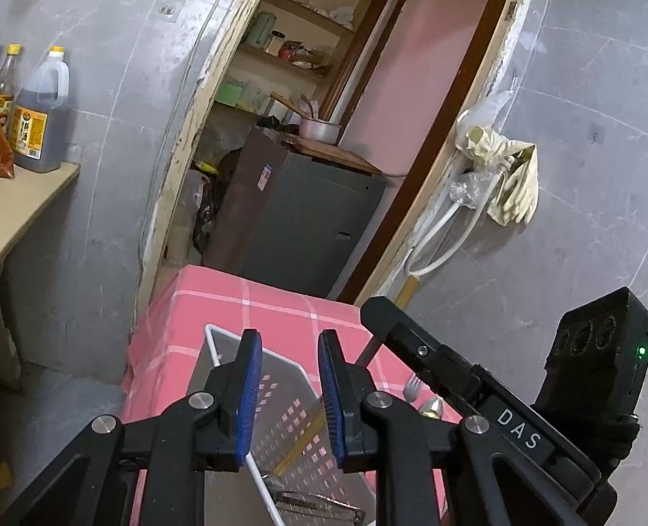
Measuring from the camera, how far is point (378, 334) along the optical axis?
15.6 centimetres

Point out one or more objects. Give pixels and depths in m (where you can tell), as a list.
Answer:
- fork [412, 387]: 0.446 m
- chopstick [305, 443]: 0.179 m
- spoon [432, 409]
- metal peeler [321, 505]

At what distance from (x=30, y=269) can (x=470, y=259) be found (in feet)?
4.109

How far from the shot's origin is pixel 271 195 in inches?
45.14

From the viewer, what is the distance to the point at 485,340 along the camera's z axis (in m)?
0.816

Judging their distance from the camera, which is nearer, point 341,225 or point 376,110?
point 341,225

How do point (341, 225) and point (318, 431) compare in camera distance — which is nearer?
point (318, 431)

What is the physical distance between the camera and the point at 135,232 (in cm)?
66.7

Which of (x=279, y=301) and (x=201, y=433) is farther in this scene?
(x=279, y=301)

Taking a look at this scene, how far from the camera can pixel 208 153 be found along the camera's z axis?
176.4 centimetres

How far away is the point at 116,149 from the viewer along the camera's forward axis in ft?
1.801

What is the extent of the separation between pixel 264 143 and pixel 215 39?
0.751m

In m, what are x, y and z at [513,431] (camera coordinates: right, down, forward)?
(0.066, 0.057, 0.085)

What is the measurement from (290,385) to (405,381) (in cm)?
31.7

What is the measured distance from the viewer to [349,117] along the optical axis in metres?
1.773

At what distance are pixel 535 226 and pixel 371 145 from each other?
0.988 m

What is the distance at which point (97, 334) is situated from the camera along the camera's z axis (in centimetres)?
76.8

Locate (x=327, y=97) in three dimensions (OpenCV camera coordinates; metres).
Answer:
(0.042, -1.015, 1.807)
